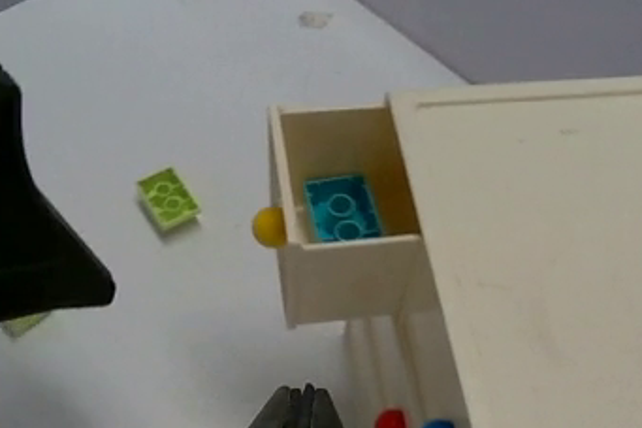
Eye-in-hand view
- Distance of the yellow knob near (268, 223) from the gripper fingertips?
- 19.2 cm
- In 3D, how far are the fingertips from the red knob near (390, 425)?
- 22.9 cm
